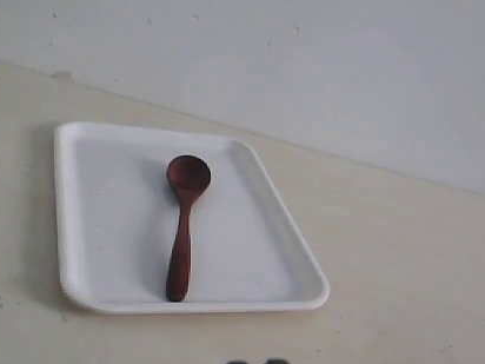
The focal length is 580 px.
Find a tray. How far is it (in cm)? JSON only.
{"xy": [117, 207], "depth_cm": 47.8}
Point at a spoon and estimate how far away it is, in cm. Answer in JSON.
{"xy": [187, 172], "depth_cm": 52.7}
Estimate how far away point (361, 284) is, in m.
0.486
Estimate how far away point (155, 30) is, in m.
0.614
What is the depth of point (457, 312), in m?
0.491
